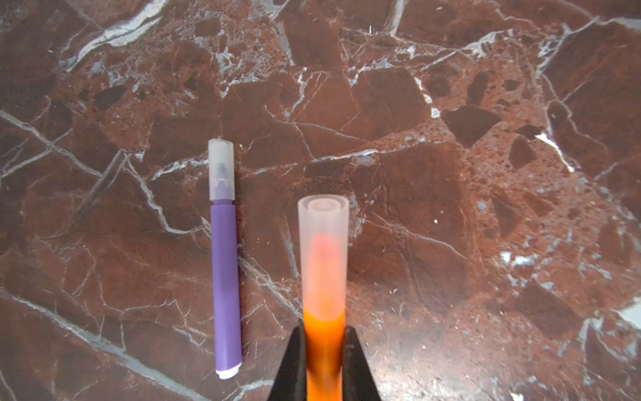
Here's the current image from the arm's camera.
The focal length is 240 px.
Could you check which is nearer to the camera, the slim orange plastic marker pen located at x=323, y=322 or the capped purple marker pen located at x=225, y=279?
The slim orange plastic marker pen is nearer the lens.
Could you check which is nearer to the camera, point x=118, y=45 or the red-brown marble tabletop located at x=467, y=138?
The red-brown marble tabletop located at x=467, y=138 is nearer the lens.
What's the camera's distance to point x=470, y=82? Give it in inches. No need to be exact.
Somewhere near 6 inches.
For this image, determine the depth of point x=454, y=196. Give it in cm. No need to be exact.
About 14 centimeters.
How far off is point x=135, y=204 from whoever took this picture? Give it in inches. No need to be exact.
Maybe 7 inches.
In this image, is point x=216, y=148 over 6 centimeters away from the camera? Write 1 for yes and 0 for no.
1
